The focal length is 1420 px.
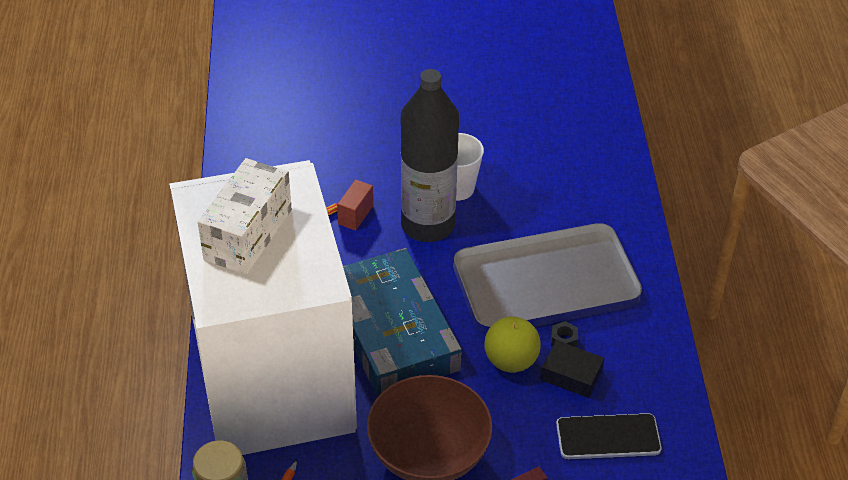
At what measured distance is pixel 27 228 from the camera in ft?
10.541

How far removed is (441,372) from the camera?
2078 millimetres

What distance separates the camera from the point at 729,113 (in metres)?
3.503

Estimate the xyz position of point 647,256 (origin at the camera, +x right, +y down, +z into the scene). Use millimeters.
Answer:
(356, 26, 2254)

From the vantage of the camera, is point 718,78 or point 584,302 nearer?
point 584,302

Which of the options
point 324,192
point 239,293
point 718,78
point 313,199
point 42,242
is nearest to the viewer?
point 239,293

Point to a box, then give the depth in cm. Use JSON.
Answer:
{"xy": [398, 322], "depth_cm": 208.8}

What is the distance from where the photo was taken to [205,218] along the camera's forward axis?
1.801 meters

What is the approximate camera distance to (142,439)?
2823 mm

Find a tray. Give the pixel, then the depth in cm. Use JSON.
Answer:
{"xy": [547, 277], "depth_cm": 221.8}

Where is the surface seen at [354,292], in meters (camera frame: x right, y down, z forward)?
(-0.104, 0.079, 2.127)

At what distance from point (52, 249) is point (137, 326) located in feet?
1.023

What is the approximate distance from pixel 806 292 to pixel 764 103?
622mm

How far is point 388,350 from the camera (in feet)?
6.733

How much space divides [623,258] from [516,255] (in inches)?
6.65

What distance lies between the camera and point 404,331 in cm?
207.7

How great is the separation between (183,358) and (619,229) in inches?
42.95

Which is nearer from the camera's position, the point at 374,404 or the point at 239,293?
the point at 239,293

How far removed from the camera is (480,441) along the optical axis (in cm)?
197.0
